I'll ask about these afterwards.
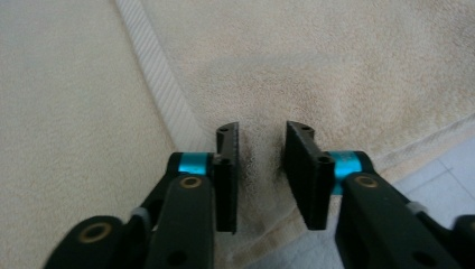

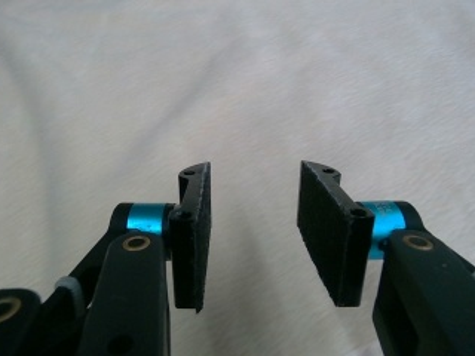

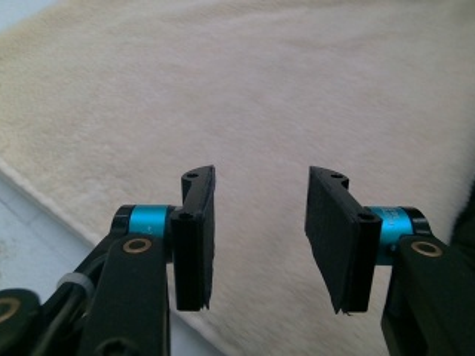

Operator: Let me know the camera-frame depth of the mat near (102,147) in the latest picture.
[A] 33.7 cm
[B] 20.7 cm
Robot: B
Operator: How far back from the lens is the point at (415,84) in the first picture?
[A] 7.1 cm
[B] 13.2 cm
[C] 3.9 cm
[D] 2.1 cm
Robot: B
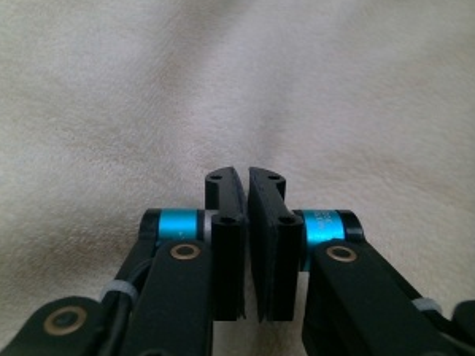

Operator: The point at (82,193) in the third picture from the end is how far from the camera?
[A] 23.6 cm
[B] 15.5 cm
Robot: B
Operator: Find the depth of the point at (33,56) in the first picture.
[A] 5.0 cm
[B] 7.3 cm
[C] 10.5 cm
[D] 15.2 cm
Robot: D
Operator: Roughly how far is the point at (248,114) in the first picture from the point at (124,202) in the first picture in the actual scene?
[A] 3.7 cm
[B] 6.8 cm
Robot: B
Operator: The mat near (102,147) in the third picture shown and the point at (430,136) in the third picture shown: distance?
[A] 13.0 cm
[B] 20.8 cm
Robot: B
